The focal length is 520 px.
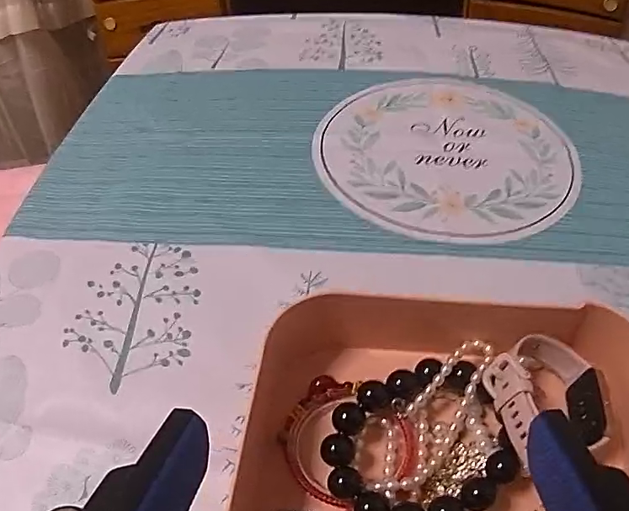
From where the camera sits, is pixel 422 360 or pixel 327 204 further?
pixel 327 204

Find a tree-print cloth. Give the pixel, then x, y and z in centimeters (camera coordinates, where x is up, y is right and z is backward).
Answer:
(114, 332), at (-4.4, -11.9, -28.8)

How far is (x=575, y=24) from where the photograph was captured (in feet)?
2.979

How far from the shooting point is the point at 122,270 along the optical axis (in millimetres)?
319

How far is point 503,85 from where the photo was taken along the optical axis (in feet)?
1.462

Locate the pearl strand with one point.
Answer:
(450,382)

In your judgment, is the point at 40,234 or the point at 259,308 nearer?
the point at 259,308

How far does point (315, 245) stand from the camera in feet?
1.058

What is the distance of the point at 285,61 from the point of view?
1.618 ft

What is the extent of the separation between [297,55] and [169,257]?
0.279 m

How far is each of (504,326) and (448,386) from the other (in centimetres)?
4.0

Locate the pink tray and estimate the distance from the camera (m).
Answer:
(248, 475), 0.195 m

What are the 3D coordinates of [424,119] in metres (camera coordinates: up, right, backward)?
(0.113, 0.089, -0.409)

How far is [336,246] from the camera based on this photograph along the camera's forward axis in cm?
32.1

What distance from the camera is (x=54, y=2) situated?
1.033m

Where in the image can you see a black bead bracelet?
(341, 458)

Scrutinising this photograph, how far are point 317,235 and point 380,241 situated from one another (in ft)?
0.132

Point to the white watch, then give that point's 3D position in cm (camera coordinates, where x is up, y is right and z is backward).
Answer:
[518,391], at (-5.7, 8.4, -19.9)

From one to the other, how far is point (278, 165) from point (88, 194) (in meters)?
0.151

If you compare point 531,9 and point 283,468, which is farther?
point 531,9

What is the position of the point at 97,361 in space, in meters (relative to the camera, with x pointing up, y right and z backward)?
(-0.059, -0.126, -0.275)

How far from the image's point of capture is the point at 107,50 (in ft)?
3.711
